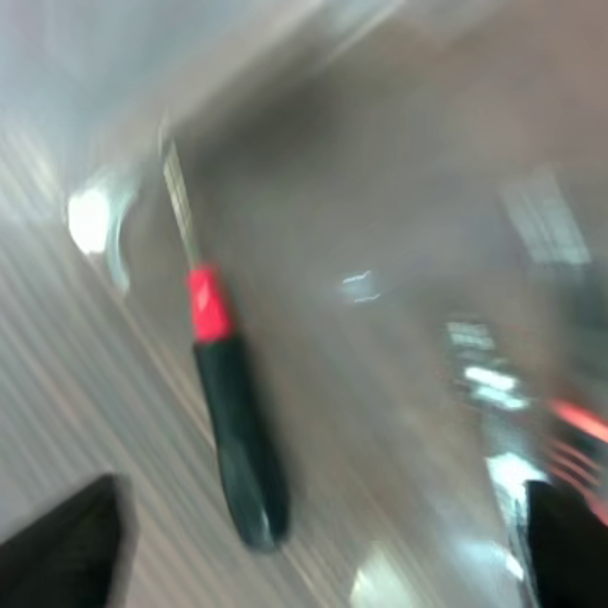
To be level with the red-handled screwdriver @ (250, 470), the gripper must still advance 0.069 m.
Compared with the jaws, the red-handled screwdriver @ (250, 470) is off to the left.
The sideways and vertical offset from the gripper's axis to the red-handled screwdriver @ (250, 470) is 0.024 m to the left and 0.054 m down.
